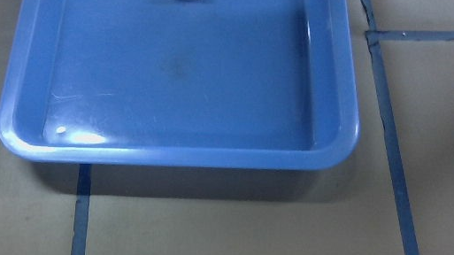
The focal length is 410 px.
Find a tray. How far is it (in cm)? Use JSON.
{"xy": [127, 73], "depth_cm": 34.5}
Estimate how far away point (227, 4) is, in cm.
36.7
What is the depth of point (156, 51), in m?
0.351
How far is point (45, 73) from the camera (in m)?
0.341
